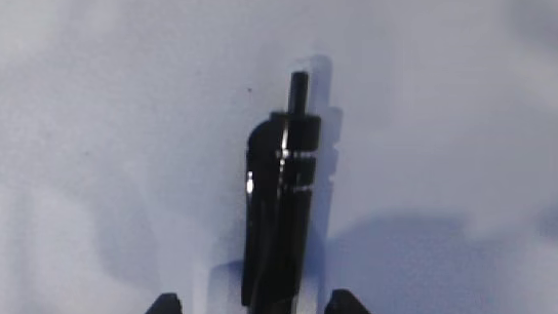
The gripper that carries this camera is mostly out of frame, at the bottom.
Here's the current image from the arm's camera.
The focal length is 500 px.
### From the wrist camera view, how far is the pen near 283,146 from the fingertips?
about 4.0 cm

